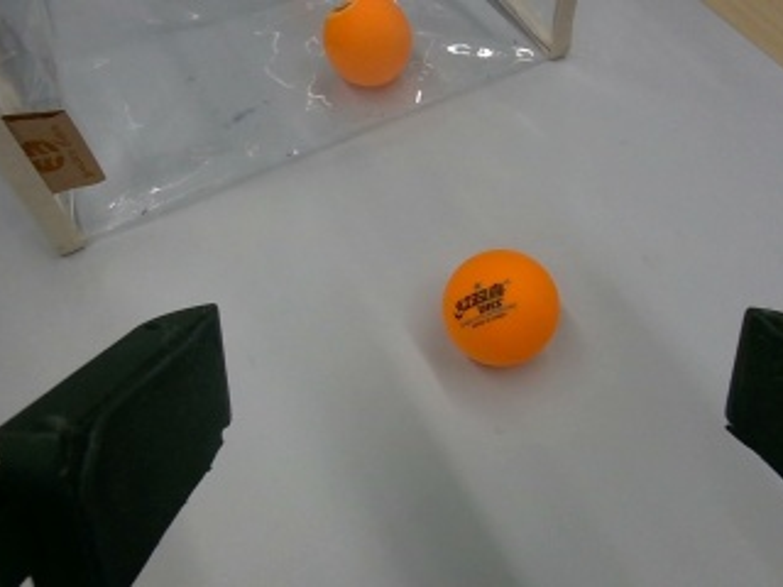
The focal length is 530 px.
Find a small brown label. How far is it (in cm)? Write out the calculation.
Position in the image: (45, 133)
Endpoints: (32, 113), (80, 184)
Span in pixels = √((80 - 32)² + (184 - 113)²) = 86 px
Actual span ≈ 2.8 cm
Depth = focal length · actual span / span in pixels = 530 · 2.8 / 86 = 17.3 cm
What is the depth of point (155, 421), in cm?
6.6
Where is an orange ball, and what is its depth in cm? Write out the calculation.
Position in the image: (500, 292)
Endpoints: (444, 308), (559, 308)
Span in pixels = 559 - 444 = 115 px
Actual span ≈ 3.7 cm
Depth = focal length · actual span / span in pixels = 530 · 3.7 / 115 = 17.1 cm
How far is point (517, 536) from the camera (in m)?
0.17
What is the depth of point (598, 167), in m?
0.24
